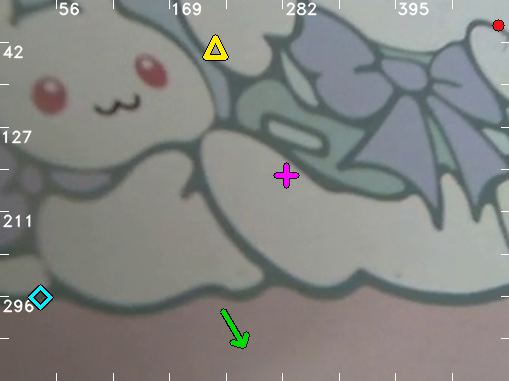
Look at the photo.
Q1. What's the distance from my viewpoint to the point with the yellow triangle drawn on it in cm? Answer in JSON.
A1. {"estimate_cm": 4.2}

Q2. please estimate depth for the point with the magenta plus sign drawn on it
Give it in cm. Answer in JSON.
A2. {"estimate_cm": 4.1}

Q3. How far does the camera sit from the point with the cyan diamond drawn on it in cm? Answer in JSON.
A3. {"estimate_cm": 3.3}

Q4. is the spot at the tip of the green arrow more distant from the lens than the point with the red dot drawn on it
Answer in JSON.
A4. {"estimate": false}

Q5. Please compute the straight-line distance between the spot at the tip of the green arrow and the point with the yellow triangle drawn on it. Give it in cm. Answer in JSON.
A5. {"estimate_cm": 2.1}

